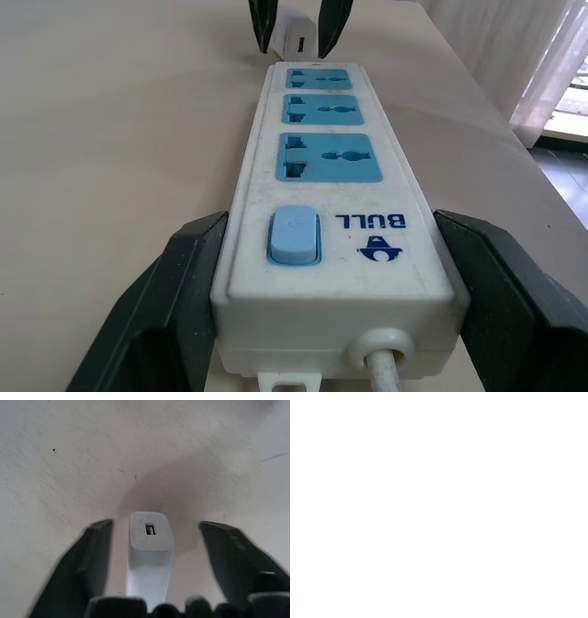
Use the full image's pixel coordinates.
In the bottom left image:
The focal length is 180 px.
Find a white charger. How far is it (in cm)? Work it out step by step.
Position in the image: (149, 549)
Edge pixels: (128, 560), (172, 562)
Size in the image = sqrt((172 - 128)**2 + (562 - 560)**2) = 44 px
Actual size ~ 2.2 cm
Distance from the camera = focal length * actual size / size in the image = 180 * 2.2 / 44 = 9.0 cm
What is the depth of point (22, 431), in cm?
9.7
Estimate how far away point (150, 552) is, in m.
0.083
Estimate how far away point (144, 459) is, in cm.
10.2
